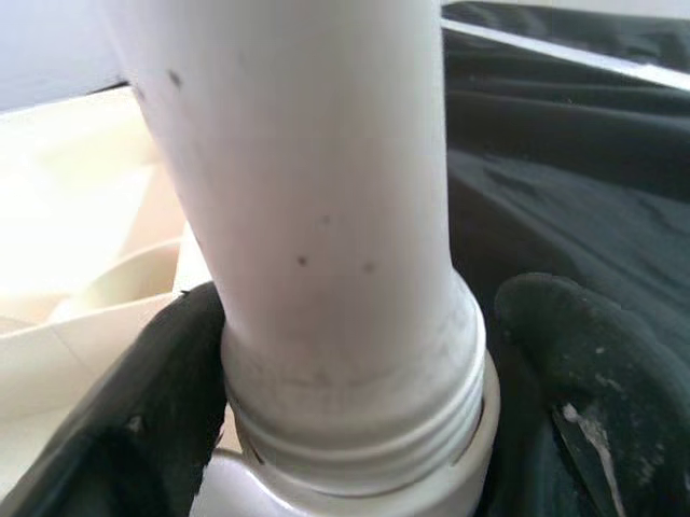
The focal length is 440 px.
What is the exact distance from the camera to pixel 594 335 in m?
0.065

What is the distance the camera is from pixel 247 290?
6.0 cm

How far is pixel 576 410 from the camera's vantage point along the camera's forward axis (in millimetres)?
69

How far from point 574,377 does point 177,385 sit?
0.061m

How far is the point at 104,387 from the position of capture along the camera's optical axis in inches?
2.70

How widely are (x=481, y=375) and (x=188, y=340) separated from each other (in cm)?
4.9

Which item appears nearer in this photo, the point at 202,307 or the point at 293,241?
the point at 293,241

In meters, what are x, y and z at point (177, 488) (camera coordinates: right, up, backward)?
(-0.024, -0.034, -0.064)

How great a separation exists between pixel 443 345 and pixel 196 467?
0.044m

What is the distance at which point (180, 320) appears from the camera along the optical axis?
7.5 centimetres

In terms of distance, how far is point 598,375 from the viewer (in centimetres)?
6.3

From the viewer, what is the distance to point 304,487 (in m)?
0.069

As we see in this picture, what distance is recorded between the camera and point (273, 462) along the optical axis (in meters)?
0.071

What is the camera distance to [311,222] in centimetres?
5.2

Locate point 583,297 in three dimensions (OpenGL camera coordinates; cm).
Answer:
(3.9, -0.7, -7.1)

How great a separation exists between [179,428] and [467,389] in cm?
4.4

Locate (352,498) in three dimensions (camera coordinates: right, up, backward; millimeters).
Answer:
(1, -37, -67)

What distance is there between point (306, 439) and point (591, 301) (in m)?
0.049
